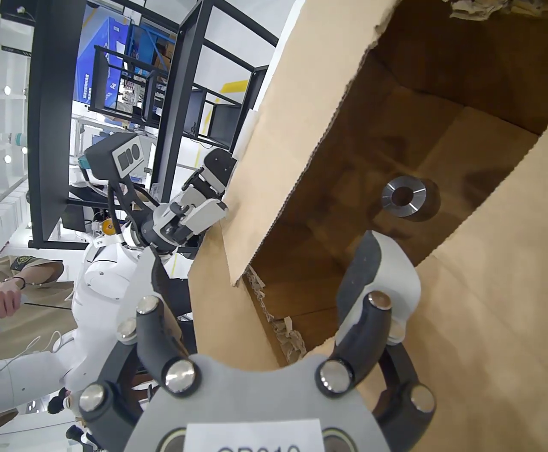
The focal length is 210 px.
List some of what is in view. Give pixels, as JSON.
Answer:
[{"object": "small metal cylinder", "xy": [408, 198]}]

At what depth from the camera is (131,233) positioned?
27.0cm

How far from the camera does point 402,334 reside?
0.07 meters

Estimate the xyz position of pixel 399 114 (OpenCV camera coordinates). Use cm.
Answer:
(16.1, -13.0, 23.4)

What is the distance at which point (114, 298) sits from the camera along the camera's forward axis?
30.6 centimetres

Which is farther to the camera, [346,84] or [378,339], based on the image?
[346,84]

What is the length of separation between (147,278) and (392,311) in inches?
4.00

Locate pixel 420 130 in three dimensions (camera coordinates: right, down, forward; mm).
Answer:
(176, -105, 221)

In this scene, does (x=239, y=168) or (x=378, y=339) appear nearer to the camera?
(x=378, y=339)

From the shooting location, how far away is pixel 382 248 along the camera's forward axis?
0.08 metres

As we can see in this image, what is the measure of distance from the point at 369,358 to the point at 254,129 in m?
0.20

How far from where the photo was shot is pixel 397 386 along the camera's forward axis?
0.220ft

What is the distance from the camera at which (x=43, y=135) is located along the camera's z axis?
1.533 feet

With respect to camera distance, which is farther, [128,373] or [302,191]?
[302,191]

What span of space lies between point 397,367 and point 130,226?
30.8 cm

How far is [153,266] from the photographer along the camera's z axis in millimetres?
98

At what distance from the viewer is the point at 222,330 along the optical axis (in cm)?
20.6

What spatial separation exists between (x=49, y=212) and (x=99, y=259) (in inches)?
18.37
